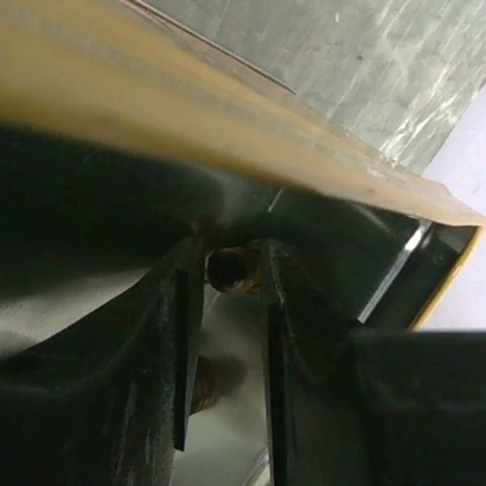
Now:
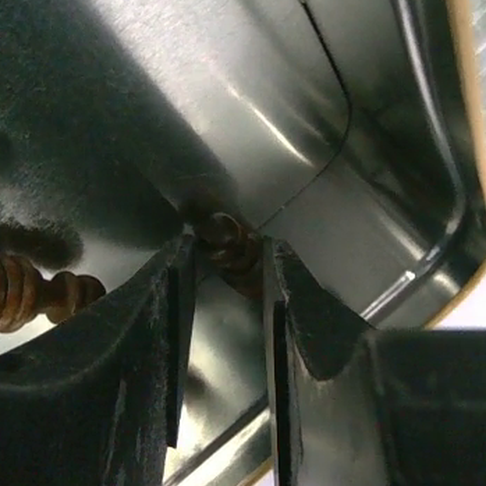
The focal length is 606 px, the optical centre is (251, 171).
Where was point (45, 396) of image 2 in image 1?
on the gripper
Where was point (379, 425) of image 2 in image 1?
on the gripper
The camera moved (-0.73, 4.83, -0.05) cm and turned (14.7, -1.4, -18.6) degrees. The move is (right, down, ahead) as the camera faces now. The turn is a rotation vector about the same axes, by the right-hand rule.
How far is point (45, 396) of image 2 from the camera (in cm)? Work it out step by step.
Match in image 1: it moves with the camera, so can't triangulate
Depth by eye ≈ 4.6 cm
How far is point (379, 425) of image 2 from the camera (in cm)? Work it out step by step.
Match in image 1: it moves with the camera, so can't triangulate
Depth by eye ≈ 3.7 cm
